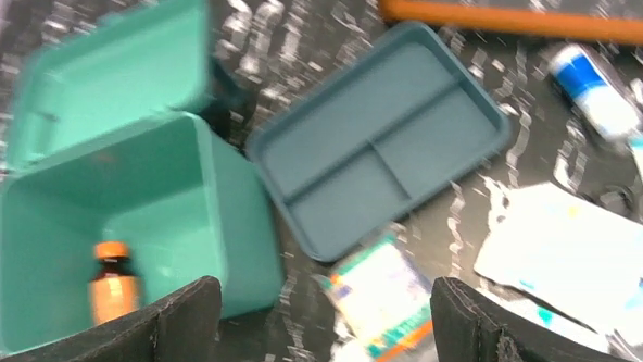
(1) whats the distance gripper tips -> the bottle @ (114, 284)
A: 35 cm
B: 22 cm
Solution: A
